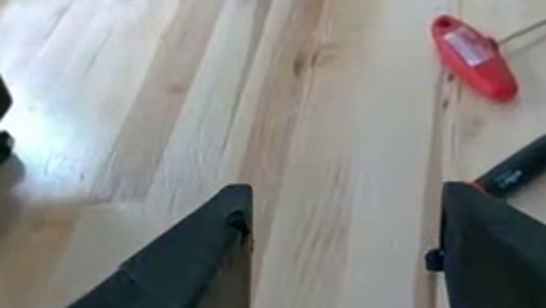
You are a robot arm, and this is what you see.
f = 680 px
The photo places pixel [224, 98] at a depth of 17.7 inches.
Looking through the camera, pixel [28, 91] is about 21.7 inches away.
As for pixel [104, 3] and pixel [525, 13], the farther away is pixel [104, 3].
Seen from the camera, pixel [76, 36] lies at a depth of 23.2 inches.
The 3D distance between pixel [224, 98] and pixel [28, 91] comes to 7.6 inches.
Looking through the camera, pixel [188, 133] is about 17.3 inches away.
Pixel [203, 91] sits 18.2 inches from the camera.
